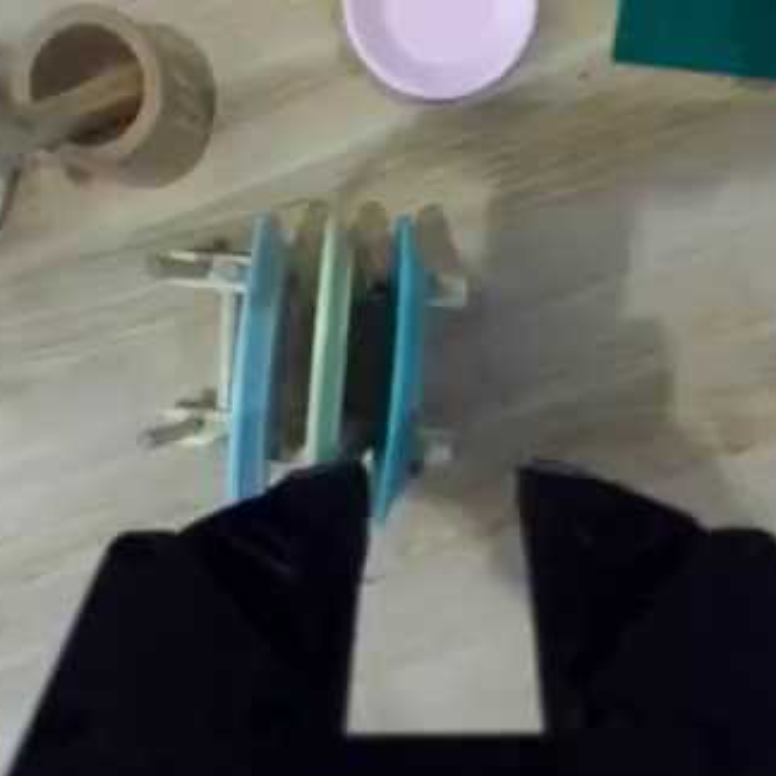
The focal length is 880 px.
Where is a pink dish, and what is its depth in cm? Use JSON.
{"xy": [441, 39], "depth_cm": 36.5}
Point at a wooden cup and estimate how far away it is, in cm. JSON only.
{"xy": [118, 89], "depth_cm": 33.7}
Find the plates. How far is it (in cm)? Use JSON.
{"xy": [324, 360], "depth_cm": 27.6}
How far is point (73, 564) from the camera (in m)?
0.407
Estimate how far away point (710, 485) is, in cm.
38.9
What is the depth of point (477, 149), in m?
0.378
